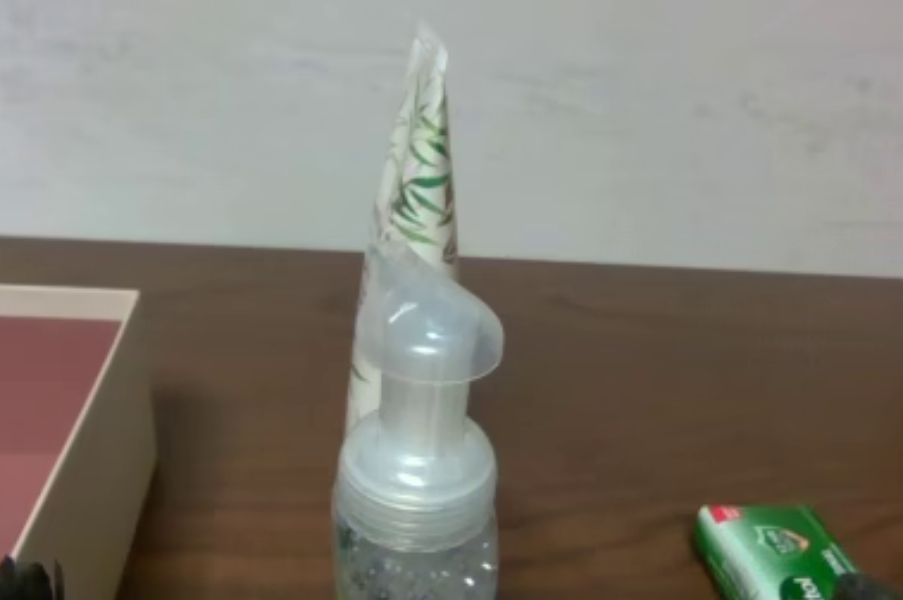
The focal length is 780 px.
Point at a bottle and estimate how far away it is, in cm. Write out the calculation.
Location: (413, 498)
Edges: (334, 511), (491, 514)
Span in pixels = √((491 − 334)² + (514 − 511)²) = 157 px
True span ≈ 4.0 cm
Depth = focal length × true span / span in pixels = 780 × 4.0 / 157 = 19.9 cm
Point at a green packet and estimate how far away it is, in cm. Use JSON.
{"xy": [768, 551], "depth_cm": 32.1}
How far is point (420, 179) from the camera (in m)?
0.25
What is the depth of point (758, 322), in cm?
56.9
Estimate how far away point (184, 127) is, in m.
0.55
